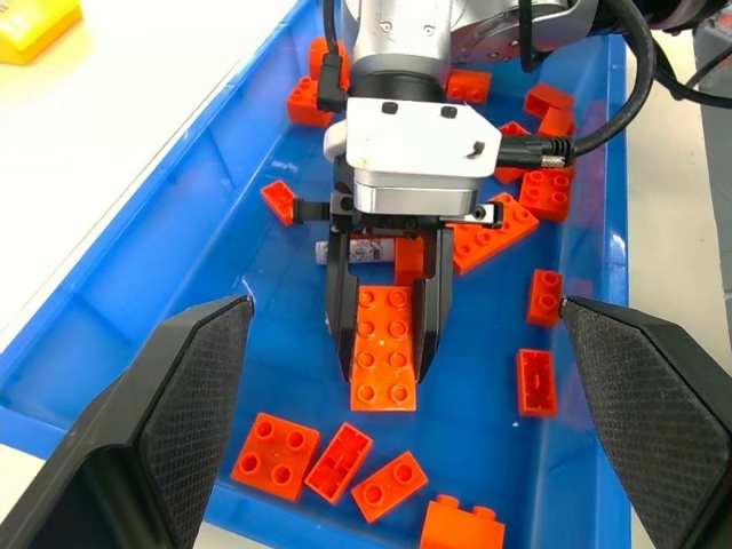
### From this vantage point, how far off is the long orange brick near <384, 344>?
21.4 cm, roughly.

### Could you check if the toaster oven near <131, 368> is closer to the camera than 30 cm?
I can't see the toaster oven here.

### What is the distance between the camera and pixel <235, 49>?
It's roughly 40.6 cm from the lens.

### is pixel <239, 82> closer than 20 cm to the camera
no

